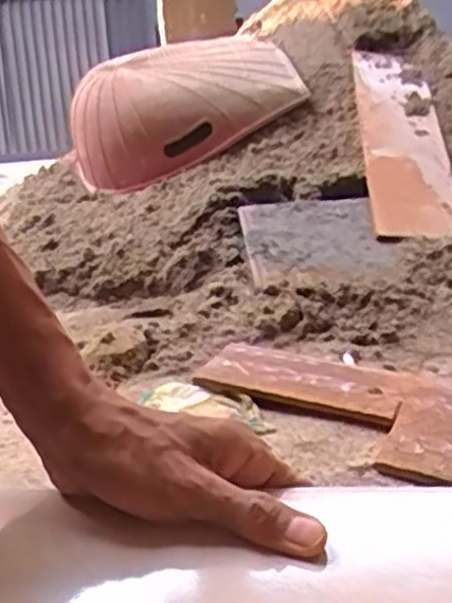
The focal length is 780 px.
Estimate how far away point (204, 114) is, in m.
1.261
